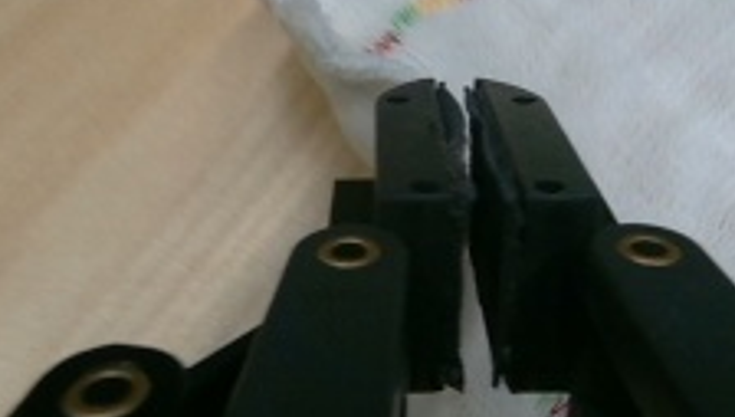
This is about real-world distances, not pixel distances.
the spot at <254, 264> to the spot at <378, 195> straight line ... 0.054 m.
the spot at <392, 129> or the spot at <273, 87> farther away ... The spot at <273, 87>.
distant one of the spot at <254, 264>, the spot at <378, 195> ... The spot at <254, 264>.
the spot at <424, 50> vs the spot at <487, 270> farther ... The spot at <424, 50>.
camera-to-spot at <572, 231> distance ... 0.082 m.
